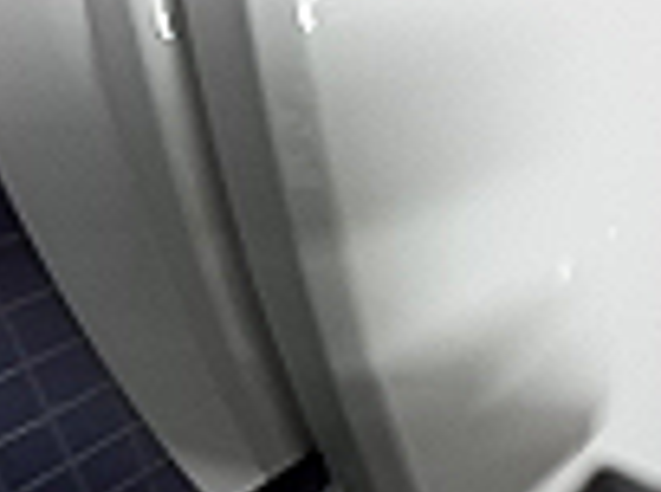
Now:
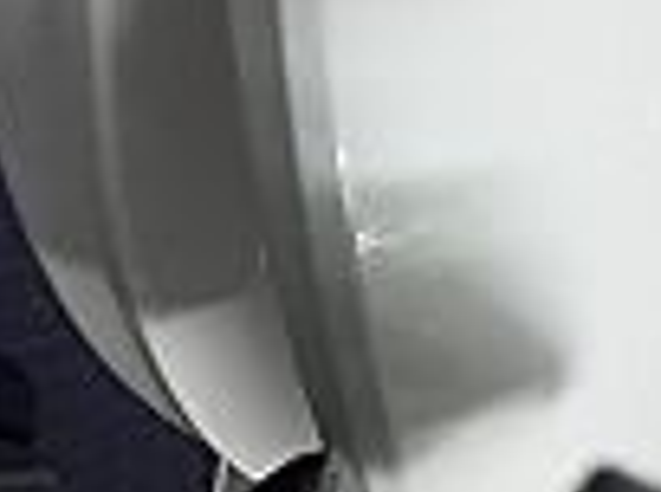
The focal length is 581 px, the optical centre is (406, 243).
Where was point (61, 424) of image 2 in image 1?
out of view
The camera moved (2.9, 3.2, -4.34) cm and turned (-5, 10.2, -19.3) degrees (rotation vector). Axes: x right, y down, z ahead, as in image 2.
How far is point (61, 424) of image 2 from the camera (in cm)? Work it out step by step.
Same point in image 1: out of view, so can't triangulate
Depth by eye ≈ 71.2 cm
